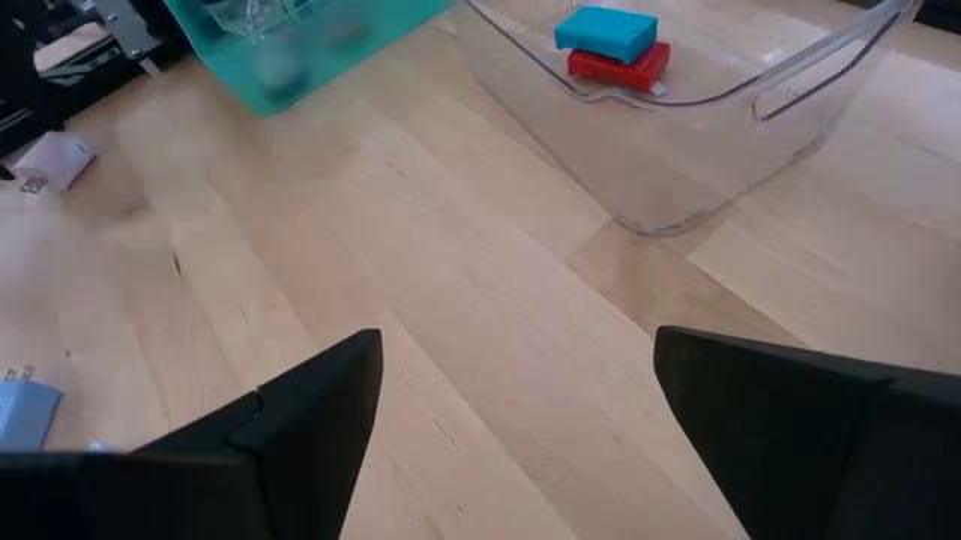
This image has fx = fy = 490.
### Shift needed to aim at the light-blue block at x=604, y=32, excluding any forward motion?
right: 7.4 centimetres, up: 8.9 centimetres

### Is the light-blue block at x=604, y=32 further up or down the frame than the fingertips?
up

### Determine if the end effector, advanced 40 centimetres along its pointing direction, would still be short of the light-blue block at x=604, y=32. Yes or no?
no

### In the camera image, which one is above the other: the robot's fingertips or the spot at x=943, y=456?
the robot's fingertips

